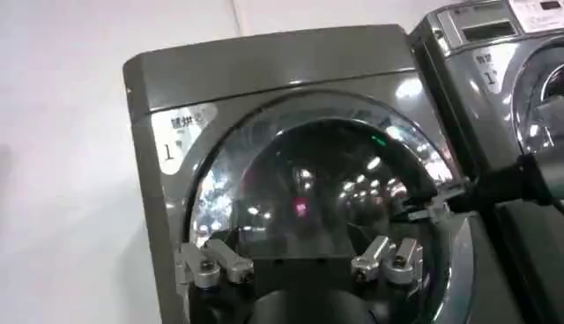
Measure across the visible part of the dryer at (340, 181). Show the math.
Actual size ≈ 56.6 cm
Edges: (144, 207), (454, 166)
Apparent size = √((454 - 144)² + (207 - 166)²) = 313 px
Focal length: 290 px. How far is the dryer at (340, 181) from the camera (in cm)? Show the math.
Distance = focal length × actual size / apparent size = 290 × 56.6 / 313 = 52.4 cm
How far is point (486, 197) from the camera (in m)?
0.41
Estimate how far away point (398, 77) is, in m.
0.60
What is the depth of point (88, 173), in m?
1.03
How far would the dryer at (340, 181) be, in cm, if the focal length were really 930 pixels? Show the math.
Distance = focal length × actual size / apparent size = 930 × 56.6 / 313 = 168.2 cm
